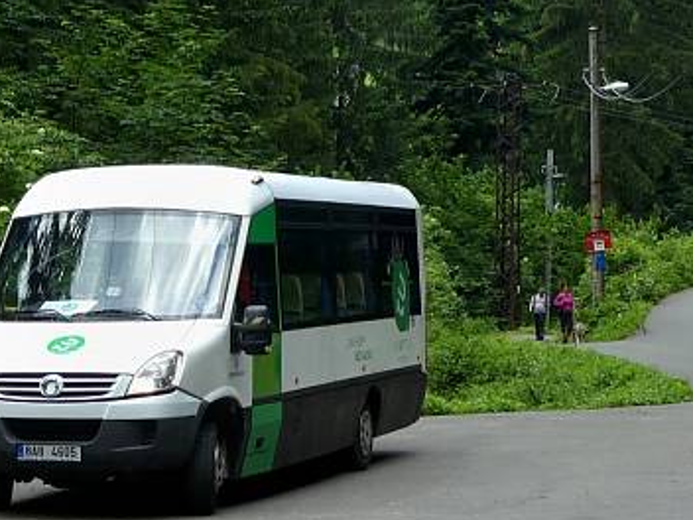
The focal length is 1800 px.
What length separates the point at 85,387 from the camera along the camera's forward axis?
43.8 ft

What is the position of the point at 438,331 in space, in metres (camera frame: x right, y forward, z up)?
(1.99, 39.49, -1.56)

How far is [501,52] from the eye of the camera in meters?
76.8

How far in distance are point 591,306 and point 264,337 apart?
4636cm

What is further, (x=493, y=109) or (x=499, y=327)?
(x=493, y=109)

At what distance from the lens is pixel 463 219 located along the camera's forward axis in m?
71.5

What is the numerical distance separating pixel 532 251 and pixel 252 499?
56989 millimetres

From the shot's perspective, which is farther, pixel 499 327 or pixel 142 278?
pixel 499 327

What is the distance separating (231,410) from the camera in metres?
14.3

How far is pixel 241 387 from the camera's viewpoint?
14.5 metres

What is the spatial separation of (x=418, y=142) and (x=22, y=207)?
54634 millimetres

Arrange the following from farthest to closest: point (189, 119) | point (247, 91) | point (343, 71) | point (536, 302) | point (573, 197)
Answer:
point (573, 197) → point (343, 71) → point (536, 302) → point (247, 91) → point (189, 119)

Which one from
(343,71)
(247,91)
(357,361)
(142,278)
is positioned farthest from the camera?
(343,71)

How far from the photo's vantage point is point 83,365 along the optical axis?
13.4 m

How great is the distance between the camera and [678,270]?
71522 mm

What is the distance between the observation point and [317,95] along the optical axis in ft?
179

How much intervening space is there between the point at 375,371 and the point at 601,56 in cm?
5508

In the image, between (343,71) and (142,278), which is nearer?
(142,278)

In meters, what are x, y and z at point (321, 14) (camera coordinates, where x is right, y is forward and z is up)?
(-0.76, 55.79, 7.61)

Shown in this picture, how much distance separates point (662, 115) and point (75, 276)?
67.3 metres

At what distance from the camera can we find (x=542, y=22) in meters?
73.0

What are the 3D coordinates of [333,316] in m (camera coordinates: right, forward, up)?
(-0.12, 16.94, -0.53)

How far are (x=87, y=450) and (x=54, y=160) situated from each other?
37.5 feet
